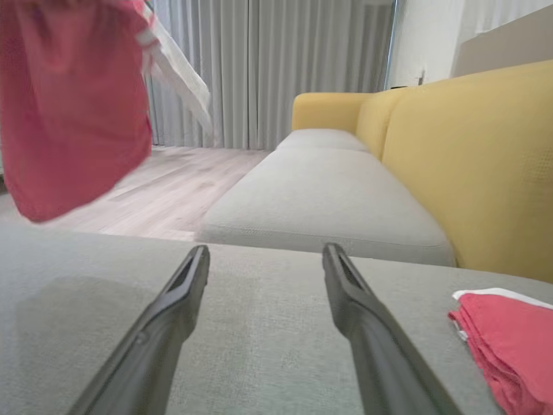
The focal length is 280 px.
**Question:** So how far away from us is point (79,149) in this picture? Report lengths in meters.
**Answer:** Approximately 0.280 m.

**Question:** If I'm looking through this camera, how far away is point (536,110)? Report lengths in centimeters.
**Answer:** Approximately 46.6 cm.

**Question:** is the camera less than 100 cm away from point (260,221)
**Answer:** Yes.

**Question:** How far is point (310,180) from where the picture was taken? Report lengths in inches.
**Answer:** Approximately 32.9 in.

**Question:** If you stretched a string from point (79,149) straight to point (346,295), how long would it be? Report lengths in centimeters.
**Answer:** Approximately 30.9 cm.

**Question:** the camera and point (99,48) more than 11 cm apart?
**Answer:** Yes.

